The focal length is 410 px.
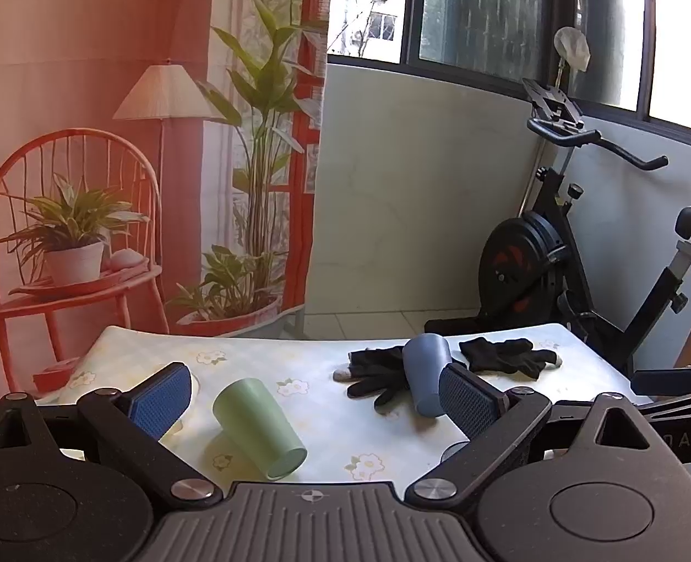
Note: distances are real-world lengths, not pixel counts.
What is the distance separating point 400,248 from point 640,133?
40.13 inches

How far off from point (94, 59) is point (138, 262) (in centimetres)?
45.3

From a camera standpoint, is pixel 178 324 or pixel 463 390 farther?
pixel 178 324

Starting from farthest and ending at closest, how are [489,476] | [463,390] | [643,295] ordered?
[643,295]
[463,390]
[489,476]

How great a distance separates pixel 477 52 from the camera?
1485 millimetres

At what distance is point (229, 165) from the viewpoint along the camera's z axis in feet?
3.021

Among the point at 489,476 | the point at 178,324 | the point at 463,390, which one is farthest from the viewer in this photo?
the point at 178,324

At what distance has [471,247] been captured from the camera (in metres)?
1.673

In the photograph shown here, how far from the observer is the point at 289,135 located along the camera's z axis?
1.017 meters

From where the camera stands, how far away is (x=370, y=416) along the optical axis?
49.9 centimetres

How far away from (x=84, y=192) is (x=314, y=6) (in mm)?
733

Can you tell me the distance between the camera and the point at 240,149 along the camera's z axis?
3.032ft

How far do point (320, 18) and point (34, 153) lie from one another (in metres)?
0.778

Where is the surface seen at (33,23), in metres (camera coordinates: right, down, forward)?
(-0.533, -0.450, 0.450)

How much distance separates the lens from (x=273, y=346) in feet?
2.005

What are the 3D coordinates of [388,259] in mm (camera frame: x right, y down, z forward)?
(170, -85, 1602)

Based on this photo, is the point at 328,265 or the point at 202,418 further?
the point at 328,265

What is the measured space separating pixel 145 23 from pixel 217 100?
0.252 meters

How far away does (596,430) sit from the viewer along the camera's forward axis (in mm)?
74

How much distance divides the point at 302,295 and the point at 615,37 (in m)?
1.618

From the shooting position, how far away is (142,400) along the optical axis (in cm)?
9.5

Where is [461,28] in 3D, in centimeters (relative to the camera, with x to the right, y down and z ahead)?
(49.8, -102.8, 141.6)

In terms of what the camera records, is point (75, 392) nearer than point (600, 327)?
Yes
